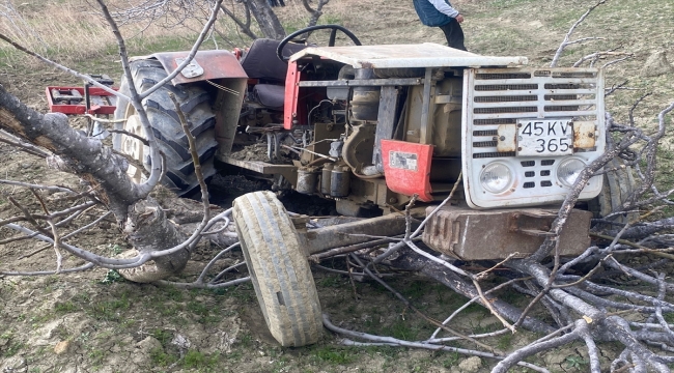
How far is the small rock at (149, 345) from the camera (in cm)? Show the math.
Endpoints: (135, 345), (162, 345)
Actual span ≈ 12.9 cm
Span in pixels = 162 - 135 = 27 px
Focal length ≈ 660 px
Depth = focal length × actual span / span in pixels = 660 × 12.9 / 27 = 315.3 cm
